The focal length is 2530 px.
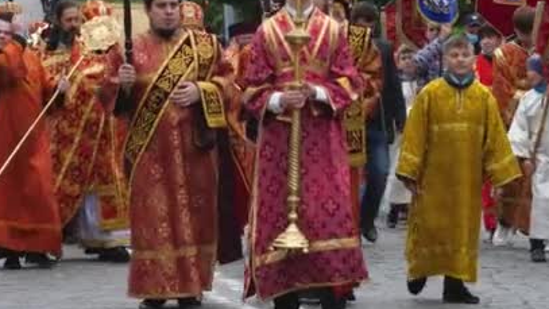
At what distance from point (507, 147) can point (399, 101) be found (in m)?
4.07

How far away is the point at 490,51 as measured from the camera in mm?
19955

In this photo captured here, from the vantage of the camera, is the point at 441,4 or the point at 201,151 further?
the point at 441,4

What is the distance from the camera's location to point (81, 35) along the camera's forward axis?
15.8m

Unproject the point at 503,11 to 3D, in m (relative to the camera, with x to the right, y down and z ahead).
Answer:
(1.83, -1.14, 20.12)

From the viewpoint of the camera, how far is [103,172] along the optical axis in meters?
17.6

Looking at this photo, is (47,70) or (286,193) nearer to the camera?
(286,193)

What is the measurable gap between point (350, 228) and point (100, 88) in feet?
6.45

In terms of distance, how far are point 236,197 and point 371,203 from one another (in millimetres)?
3764

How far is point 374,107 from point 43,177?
7.53 feet

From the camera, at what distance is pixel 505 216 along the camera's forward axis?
18329mm

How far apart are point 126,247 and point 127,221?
0.94 feet

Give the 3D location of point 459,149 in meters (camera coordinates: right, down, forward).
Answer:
(1.04, -0.03, 14.21)

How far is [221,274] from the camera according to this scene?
16.0 m

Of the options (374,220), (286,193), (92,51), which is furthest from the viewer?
(374,220)

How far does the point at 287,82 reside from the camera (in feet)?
41.4

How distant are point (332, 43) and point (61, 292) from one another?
313cm

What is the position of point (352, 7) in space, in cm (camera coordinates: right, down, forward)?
(54, -101, 1742)

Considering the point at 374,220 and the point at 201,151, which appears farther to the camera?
the point at 374,220

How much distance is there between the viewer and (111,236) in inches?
682

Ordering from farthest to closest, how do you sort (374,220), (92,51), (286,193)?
(374,220) > (92,51) > (286,193)

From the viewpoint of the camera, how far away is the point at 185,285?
1362cm

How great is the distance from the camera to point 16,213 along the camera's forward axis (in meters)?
17.0
